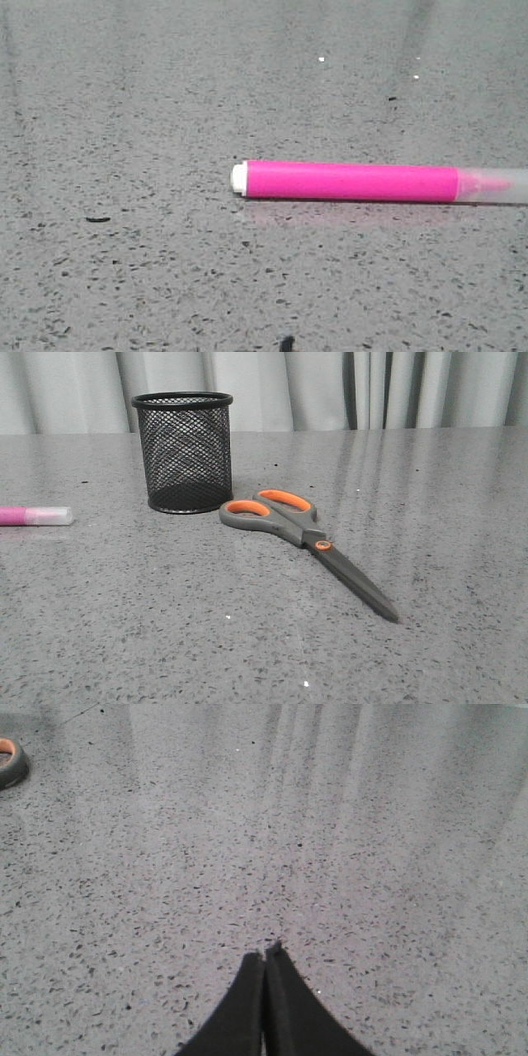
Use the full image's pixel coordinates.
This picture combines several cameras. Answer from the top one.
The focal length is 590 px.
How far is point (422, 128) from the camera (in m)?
0.325
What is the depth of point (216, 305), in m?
0.200
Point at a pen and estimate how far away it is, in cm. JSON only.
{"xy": [385, 183], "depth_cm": 25.3}
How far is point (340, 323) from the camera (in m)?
0.196
